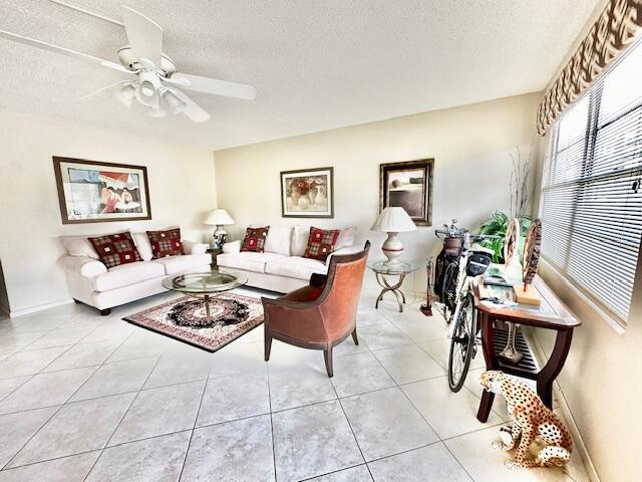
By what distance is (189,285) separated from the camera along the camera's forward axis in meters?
2.86

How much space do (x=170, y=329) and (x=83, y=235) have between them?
211 centimetres

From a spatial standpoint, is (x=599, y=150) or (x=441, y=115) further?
(x=441, y=115)

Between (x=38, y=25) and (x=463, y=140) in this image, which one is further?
(x=463, y=140)

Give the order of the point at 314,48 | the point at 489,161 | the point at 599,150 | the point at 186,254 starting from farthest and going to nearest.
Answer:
the point at 186,254, the point at 489,161, the point at 314,48, the point at 599,150

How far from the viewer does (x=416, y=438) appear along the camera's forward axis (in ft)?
4.80

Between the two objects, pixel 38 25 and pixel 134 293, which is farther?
pixel 134 293

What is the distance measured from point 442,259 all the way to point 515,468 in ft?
7.01

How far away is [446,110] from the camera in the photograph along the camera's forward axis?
126 inches

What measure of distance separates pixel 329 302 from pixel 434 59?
80.6 inches

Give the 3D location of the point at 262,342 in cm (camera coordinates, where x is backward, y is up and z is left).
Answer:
(-250, -96, 56)

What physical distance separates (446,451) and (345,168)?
3390mm

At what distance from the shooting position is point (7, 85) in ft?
7.81

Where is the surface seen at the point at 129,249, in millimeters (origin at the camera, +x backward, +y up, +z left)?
(-3674, -119, 2657)

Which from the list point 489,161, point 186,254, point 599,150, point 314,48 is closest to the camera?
point 599,150

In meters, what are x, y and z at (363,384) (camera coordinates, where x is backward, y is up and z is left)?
(-1.92, -1.04, -0.31)

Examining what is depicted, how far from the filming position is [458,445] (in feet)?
4.64

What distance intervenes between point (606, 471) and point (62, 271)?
5.20 metres

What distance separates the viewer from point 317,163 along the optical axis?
4.18 metres

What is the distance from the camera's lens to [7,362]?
7.34 feet

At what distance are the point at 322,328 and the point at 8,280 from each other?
385cm

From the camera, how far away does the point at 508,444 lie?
1.36 metres

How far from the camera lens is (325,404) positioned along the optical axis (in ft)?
5.67
